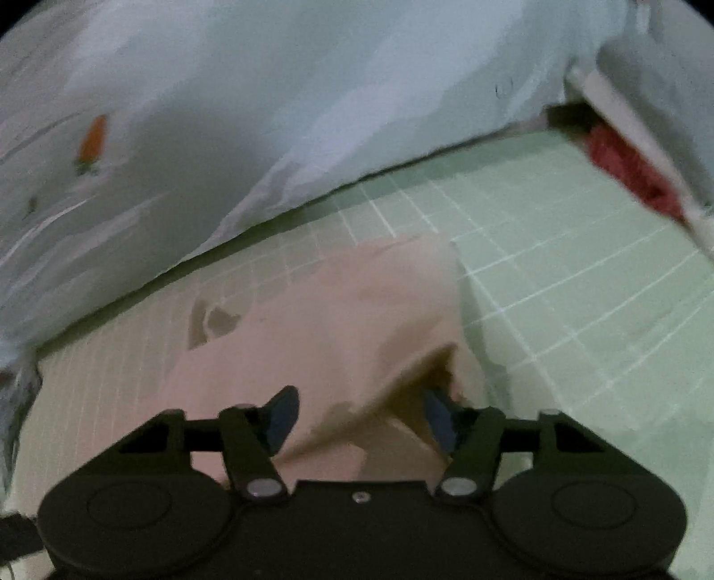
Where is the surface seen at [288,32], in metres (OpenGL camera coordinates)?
(-0.066, 0.242, -0.210)

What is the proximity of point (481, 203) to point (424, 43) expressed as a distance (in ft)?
0.61

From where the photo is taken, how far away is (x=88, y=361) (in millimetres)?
336

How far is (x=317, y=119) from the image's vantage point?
0.29m

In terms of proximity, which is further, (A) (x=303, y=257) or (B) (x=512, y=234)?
(A) (x=303, y=257)

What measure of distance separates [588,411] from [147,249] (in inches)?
17.17

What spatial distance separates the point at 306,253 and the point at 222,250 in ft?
0.41

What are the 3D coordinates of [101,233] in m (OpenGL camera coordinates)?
(-0.285, 0.081, -0.270)

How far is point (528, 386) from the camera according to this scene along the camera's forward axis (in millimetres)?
198

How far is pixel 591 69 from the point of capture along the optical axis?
283 millimetres

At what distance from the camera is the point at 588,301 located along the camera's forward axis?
0.22 m

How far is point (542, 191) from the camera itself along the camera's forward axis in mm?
325

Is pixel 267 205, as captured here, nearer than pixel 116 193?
No

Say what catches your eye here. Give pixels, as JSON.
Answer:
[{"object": "pink garment", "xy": [338, 312]}]

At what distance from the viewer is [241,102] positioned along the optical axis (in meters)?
0.25

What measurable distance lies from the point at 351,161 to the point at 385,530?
0.34 m

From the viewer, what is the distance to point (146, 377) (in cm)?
28.7

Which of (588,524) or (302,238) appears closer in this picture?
(588,524)
